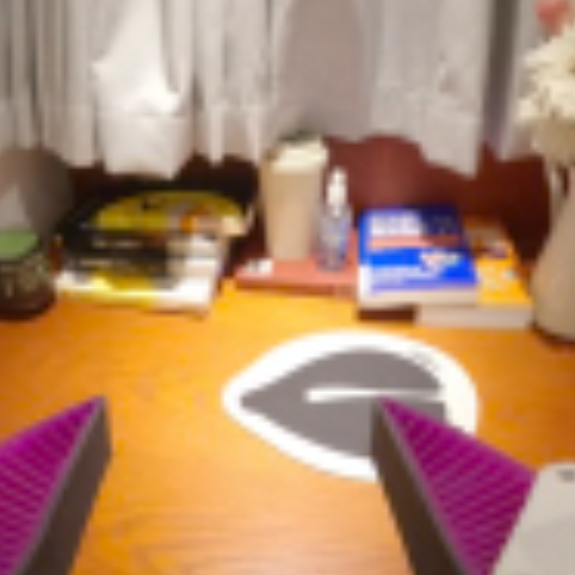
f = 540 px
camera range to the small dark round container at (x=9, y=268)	60.0 centimeters.
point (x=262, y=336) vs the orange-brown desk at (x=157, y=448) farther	Point (x=262, y=336).
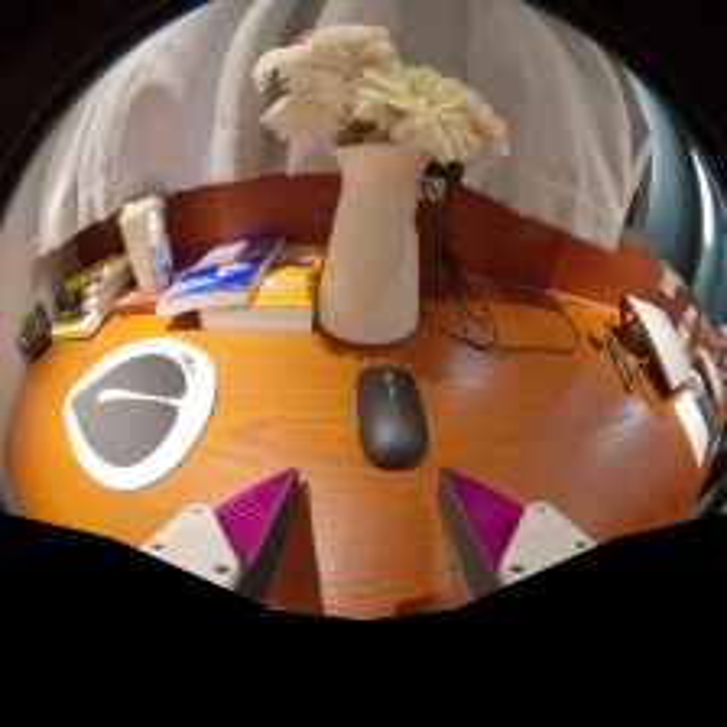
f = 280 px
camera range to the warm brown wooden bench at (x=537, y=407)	27.4 centimeters.
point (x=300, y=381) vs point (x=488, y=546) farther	Point (x=300, y=381).
